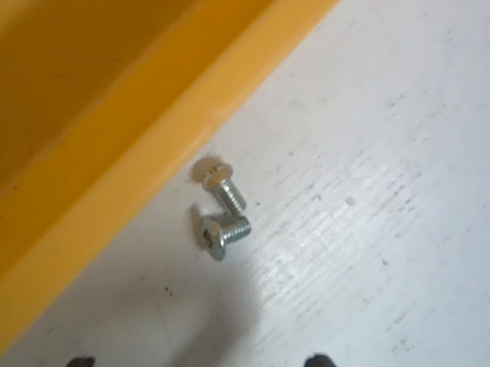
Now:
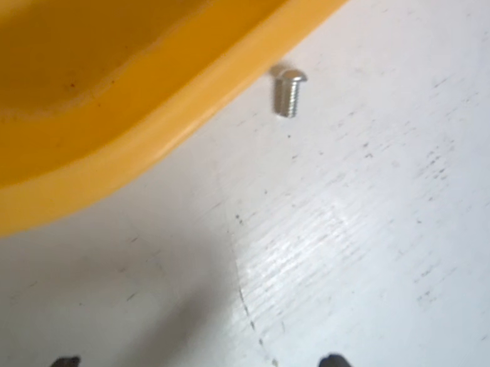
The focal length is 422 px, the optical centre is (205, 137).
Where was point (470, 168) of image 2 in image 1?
[444, 193]
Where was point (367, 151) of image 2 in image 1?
[314, 194]
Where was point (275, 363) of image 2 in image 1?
out of view
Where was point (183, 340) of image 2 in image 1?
out of view
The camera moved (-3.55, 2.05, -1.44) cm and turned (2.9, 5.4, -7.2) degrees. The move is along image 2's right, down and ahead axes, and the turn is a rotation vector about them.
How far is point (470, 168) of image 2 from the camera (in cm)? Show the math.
In image 1: (444, 193)
Lens distortion: small
With the camera's turn undone = (444, 193) rotated by (-2.9, -5.4, 7.2) degrees = (386, 238)
Shift in x = 386 - 470 = -84 px
Pixels from centre = 386 - 205 = 181 px
Depth = (focal length * move right - pixels from centre * move ahead) / shift = (422 * (-3.55) - 181 * (-1.44)) / (-84) = (-1498.1 - (-260.64)) / (-84) = -1237.46 / (-84) = 14.7 cm
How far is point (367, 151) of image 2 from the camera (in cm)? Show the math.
In image 1: (314, 194)
Lens distortion: small
With the camera's turn undone = (314, 194) rotated by (-2.9, -5.4, 7.2) degrees = (264, 225)
Shift in x = 264 - 367 = -103 px
Pixels from centre = 264 - 205 = 59 px
Depth = (focal length * move right - pixels from centre * move ahead) / shift = (422 * (-3.55) - 59 * (-1.44)) / (-103) = (-1498.1 - (-84.96)) / (-103) = -1413.14 / (-103) = 13.7 cm
